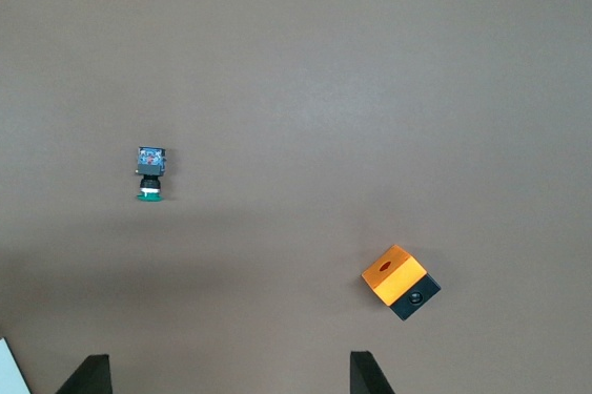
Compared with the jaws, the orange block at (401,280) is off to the right.
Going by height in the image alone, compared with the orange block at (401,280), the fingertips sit lower.
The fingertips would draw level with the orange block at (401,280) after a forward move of 38.8 centimetres.
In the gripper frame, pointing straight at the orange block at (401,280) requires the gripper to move down.
